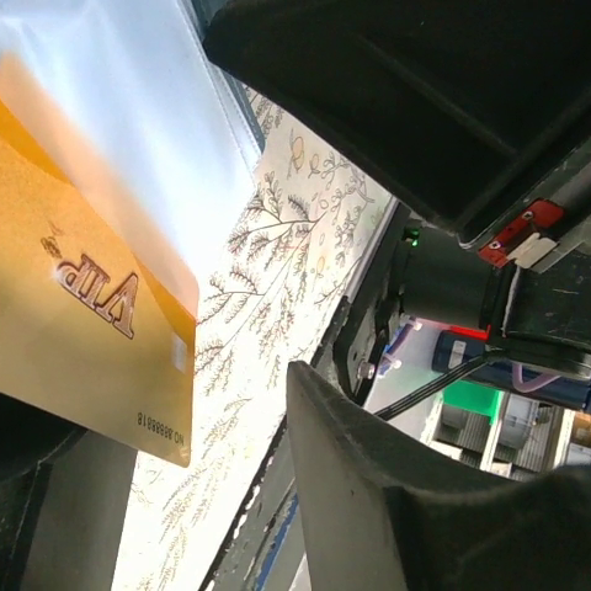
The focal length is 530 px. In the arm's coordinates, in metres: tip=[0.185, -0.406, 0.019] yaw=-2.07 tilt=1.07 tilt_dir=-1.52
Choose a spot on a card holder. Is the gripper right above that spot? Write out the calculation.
Card holder: at (132, 80)
Going straight down, the gripper lands at: (158, 349)
Gap right in the image ≈ -0.015 m
Gap up in the image ≈ 0.075 m
Image right, in the arm's axes = (cos(yaw), sin(yaw)) = (cos(-2.07), sin(-2.07)) = (-0.479, -0.878)
Image up, in the arm's axes = (-sin(yaw), cos(yaw)) = (0.878, -0.479)
Move = gap right × image right + gap up × image up = -0.015 × (-0.479, -0.878) + 0.075 × (0.878, -0.479) = (0.073, -0.023) m
Goal = tip + move = (0.185, -0.406) + (0.073, -0.023) = (0.258, -0.429) m
Distance to move = √(0.073² + (-0.023)²) = 0.077 m
Lined up (within 0.02 m)? 0.077 ≥ 0.02, so no
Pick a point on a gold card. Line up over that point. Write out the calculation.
Gold card: at (59, 317)
Going straight down, the gripper lands at: (158, 349)
Gap right in the image ≈ -0.054 m
Gap up in the image ≈ 0.037 m
Image right, in the arm's axes = (cos(yaw), sin(yaw)) = (cos(-2.07), sin(-2.07)) = (-0.479, -0.878)
Image up, in the arm's axes = (-sin(yaw), cos(yaw)) = (0.878, -0.479)
Move = gap right × image right + gap up × image up = -0.054 × (-0.479, -0.878) + 0.037 × (0.878, -0.479) = (0.058, 0.030) m
Goal = tip + move = (0.185, -0.406) + (0.058, 0.030) = (0.243, -0.376) m
Distance to move = √(0.058² + 0.030²) = 0.065 m
Lined up before moving (within 0.02 m)? 0.065 ≥ 0.02, so no
